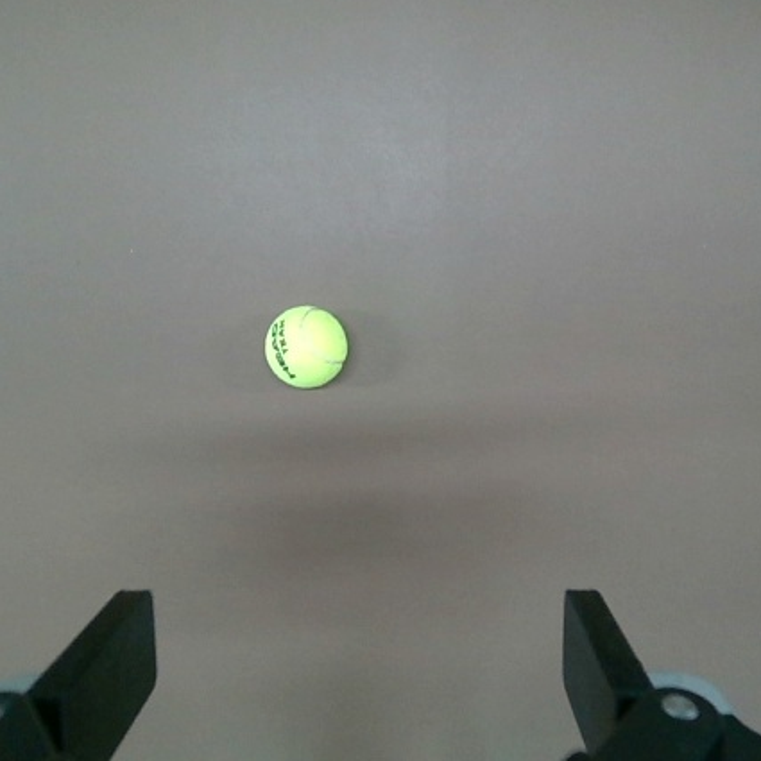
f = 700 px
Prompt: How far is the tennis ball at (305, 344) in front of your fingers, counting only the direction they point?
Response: 384 millimetres.

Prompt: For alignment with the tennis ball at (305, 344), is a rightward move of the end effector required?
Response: No.

